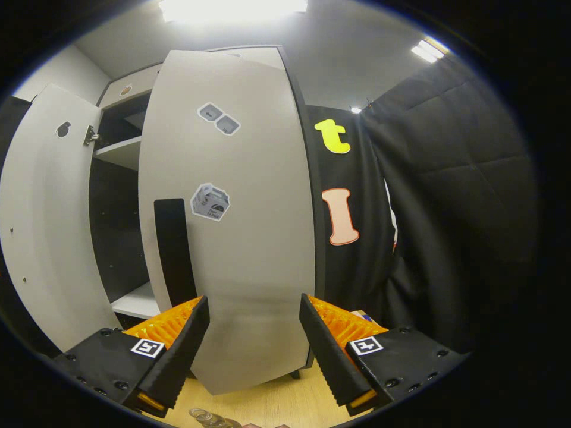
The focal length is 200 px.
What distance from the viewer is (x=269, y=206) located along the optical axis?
0.954ft

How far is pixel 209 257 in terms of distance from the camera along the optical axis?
0.270 metres

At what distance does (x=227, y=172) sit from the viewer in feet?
0.915

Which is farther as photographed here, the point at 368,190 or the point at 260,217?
the point at 368,190

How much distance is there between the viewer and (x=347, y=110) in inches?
44.81

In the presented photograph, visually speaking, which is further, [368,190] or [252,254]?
[368,190]

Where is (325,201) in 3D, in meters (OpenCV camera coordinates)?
(0.200, -0.068, 0.920)

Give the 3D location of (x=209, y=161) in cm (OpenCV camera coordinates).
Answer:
(-11.8, -9.7, 27.3)

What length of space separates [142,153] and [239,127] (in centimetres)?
17.9

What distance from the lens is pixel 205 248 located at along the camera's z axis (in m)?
0.269

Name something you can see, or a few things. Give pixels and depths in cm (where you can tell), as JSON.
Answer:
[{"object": "clear bottle", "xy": [208, 418]}, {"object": "black handle", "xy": [174, 250], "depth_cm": 22.9}]

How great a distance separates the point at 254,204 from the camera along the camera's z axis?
286mm

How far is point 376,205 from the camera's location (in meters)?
0.973

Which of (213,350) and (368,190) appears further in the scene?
(368,190)

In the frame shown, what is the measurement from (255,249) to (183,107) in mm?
319

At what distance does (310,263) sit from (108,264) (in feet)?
1.618

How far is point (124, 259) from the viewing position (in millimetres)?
387

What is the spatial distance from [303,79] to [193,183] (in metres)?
1.443
